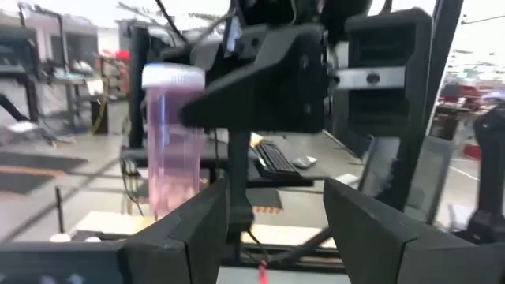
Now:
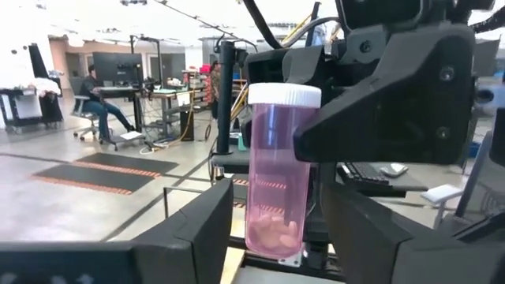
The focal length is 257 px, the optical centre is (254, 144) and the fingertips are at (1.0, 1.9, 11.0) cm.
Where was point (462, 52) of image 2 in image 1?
[313, 46]
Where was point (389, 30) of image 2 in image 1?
[270, 30]
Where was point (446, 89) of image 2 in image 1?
[305, 74]
